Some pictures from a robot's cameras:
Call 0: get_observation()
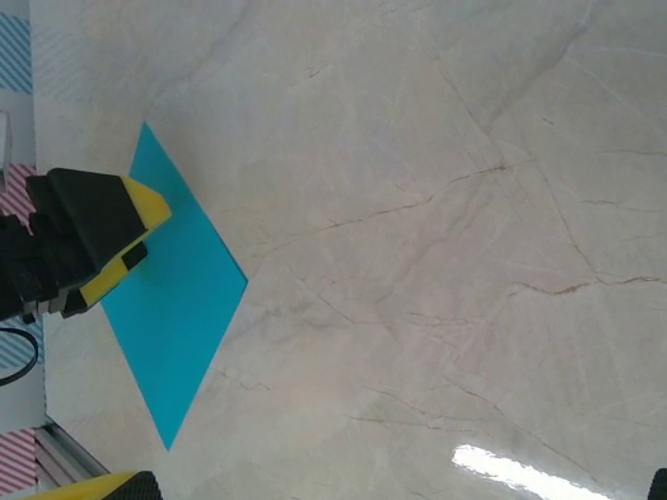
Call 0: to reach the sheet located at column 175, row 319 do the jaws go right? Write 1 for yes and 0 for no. 0
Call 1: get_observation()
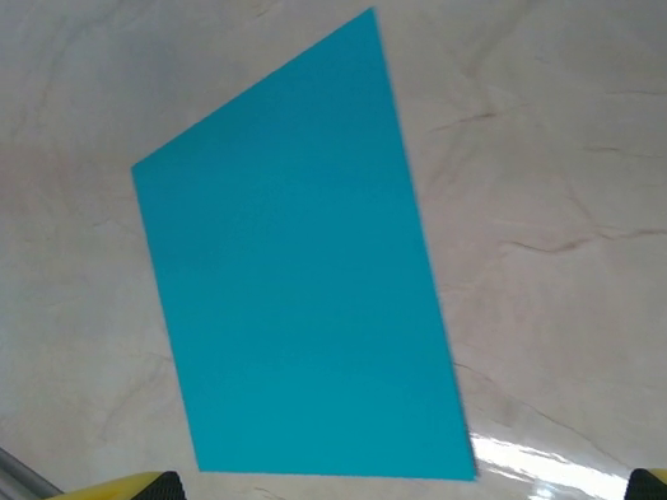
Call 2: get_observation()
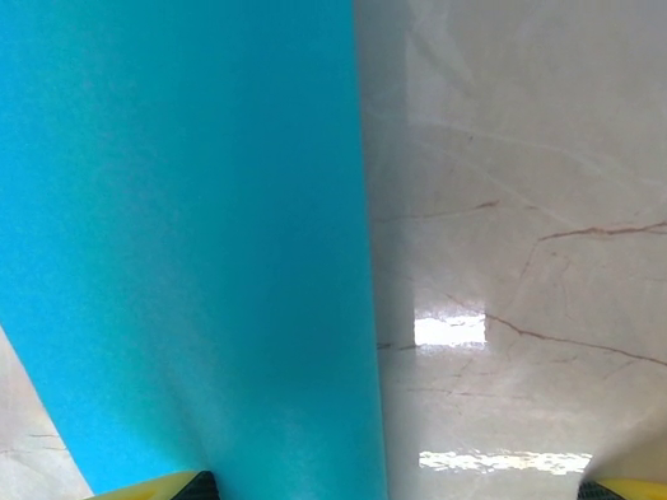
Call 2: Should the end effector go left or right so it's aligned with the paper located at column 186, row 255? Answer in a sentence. Relative to the gripper, the paper located at column 186, row 255 is on the left.
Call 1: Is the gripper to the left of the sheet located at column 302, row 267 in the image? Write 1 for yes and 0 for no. 0
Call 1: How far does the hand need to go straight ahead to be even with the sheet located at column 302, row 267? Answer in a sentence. In the gripper's forward direction, the gap from the tips to the sheet located at column 302, row 267 measures 0.149 m.
